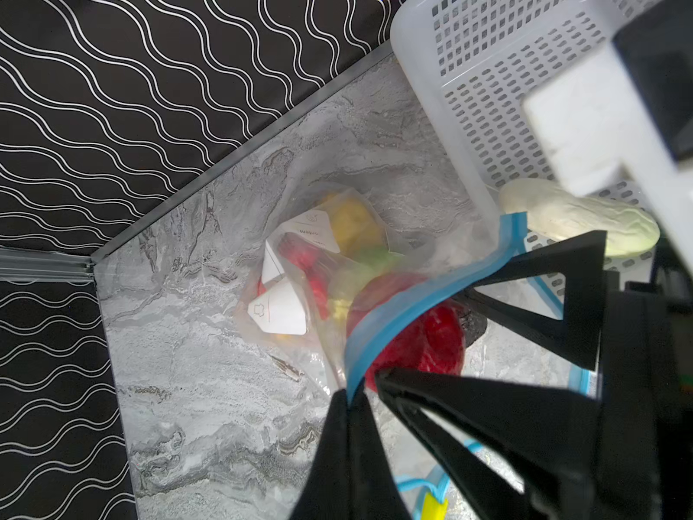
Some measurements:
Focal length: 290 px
Operator: Please tell me the depth of the spot at pixel <613, 333> as seen from the camera. [cm] Write numbers in words.
Robot: Nine centimetres.
Operator: does the camera sit more than 70 centimetres from the spot at pixel <189, 272>
Robot: No.
Operator: Point to a white long vegetable.
Robot: <575, 220>
